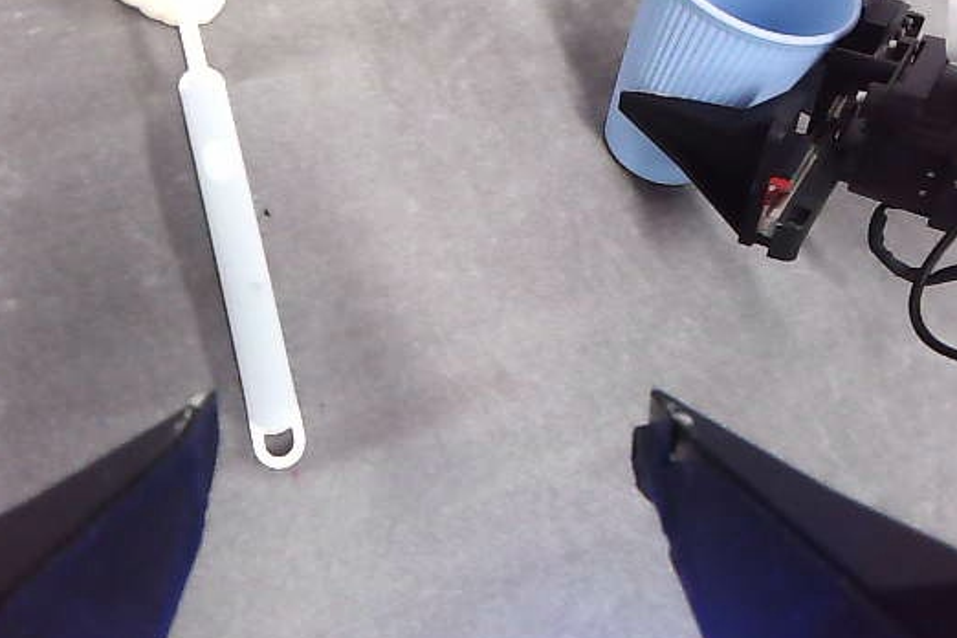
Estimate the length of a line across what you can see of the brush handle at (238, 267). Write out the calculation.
True span ≈ 1.8 cm
Opposite edges: (218, 272), (265, 262)
Span in pixels = sqrt((265 - 218)^2 + (272 - 262)^2) = 48 px
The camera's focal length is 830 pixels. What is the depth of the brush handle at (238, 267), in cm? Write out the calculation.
Distance from the camera = focal length * true span / span in pixels = 830 * 1.8 / 48 = 31.1 cm
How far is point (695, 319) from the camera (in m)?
0.40
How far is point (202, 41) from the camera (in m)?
0.38
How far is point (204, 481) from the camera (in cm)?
10.3
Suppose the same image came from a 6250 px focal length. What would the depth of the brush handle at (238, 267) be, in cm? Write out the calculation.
Distance from the camera = focal length * true span / span in pixels = 6250 * 1.8 / 48 = 234.4 cm
